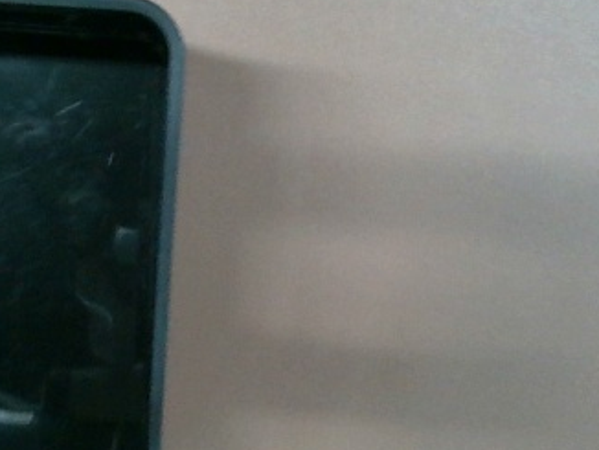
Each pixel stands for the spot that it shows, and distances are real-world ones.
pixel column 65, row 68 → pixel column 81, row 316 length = 4.2 inches.
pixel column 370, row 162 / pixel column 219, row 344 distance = 4.0 inches.
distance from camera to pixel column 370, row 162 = 11.9 inches.
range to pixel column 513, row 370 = 13.2 inches.
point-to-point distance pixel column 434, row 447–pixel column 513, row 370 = 2.0 inches.
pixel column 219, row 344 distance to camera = 12.3 inches.
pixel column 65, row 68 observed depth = 10.8 inches.
